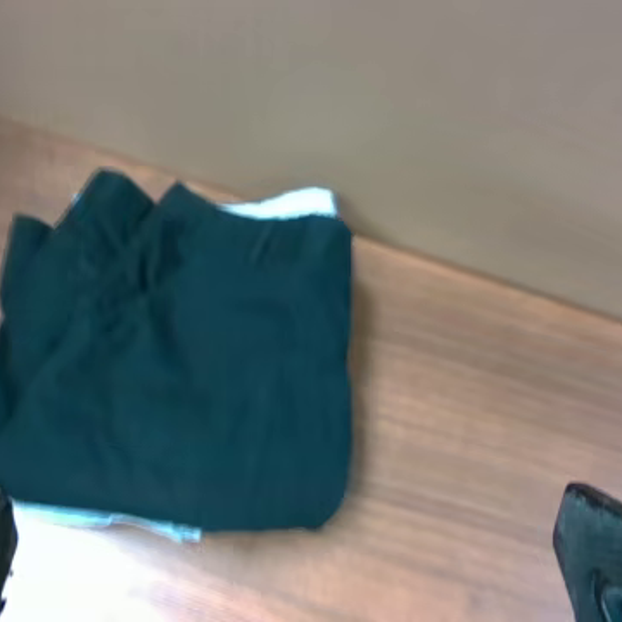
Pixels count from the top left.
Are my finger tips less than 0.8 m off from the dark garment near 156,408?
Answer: yes
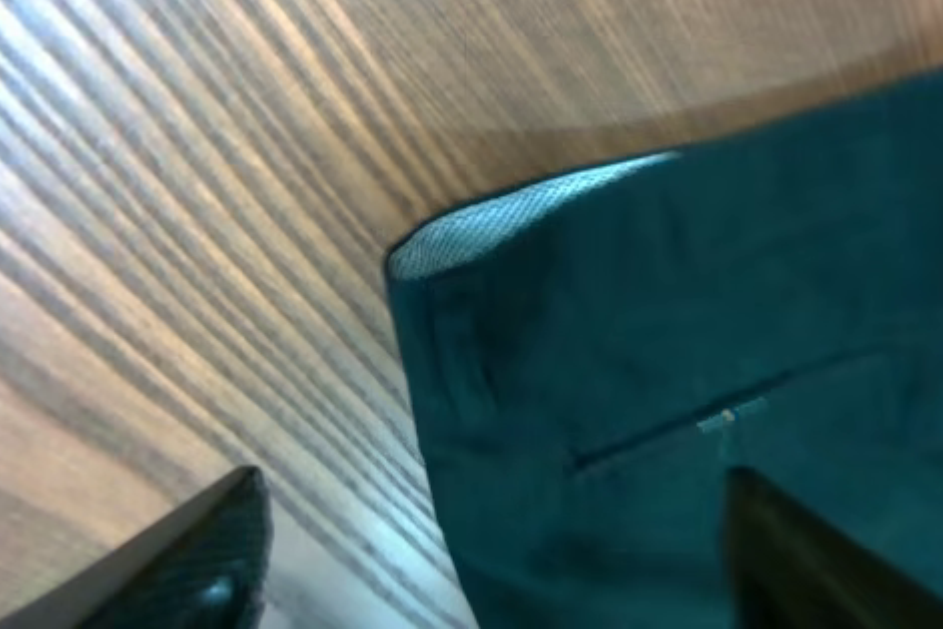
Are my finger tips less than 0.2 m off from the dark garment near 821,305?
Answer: yes
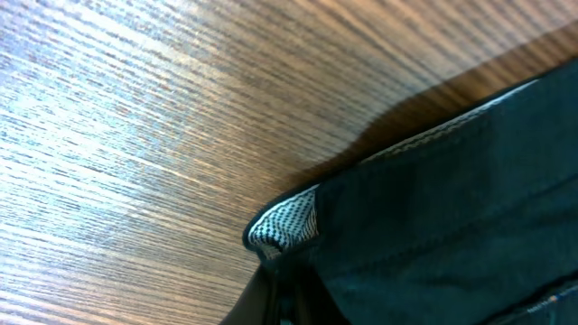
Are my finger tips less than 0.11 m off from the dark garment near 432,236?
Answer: yes
